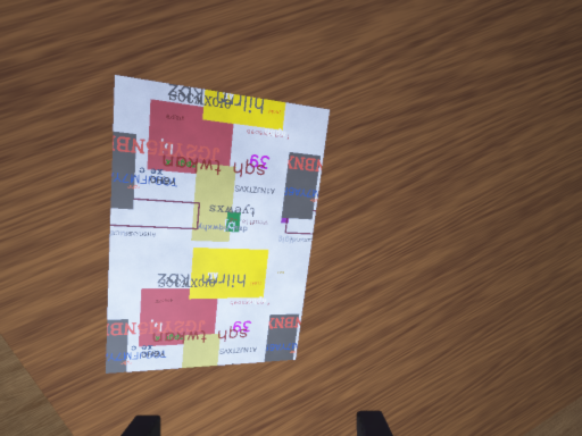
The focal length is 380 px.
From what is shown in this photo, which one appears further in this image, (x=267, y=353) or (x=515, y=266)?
(x=515, y=266)

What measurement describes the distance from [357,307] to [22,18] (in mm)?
440

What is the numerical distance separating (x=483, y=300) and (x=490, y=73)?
305mm

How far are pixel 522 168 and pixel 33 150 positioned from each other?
0.563 metres

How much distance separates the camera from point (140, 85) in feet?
1.128

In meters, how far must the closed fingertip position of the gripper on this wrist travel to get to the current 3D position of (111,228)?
0.304

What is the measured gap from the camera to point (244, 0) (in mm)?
355

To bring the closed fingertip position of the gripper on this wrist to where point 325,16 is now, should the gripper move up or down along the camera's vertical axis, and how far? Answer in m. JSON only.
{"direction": "up", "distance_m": 0.267}

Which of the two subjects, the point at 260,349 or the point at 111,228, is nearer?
the point at 111,228

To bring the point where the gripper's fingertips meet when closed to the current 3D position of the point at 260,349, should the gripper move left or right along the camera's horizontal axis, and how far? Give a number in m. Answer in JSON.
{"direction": "left", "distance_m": 0.026}

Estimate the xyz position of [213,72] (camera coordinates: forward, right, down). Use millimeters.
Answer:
(360, -74, -140)

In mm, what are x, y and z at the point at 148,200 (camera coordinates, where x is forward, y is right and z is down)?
(368, -139, -17)

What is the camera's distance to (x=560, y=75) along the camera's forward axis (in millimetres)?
491

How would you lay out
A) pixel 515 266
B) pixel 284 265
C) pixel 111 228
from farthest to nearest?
pixel 515 266
pixel 284 265
pixel 111 228

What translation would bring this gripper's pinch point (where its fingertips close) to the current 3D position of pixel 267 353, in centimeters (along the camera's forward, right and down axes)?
(33.5, -1.8, 9.8)

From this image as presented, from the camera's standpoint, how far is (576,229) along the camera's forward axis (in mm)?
564

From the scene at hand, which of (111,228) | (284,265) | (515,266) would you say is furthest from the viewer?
(515,266)

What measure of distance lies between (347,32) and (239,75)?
0.406 ft

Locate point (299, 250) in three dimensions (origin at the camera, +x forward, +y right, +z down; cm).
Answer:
(43.0, 1.0, 3.7)

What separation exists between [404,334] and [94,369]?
37.2 centimetres

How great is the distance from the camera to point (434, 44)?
1.397ft

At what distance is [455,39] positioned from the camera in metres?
0.432

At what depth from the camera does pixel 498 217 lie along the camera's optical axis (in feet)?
1.677

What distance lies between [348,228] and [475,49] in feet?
0.849

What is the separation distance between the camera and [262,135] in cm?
38.8

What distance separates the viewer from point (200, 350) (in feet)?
1.376
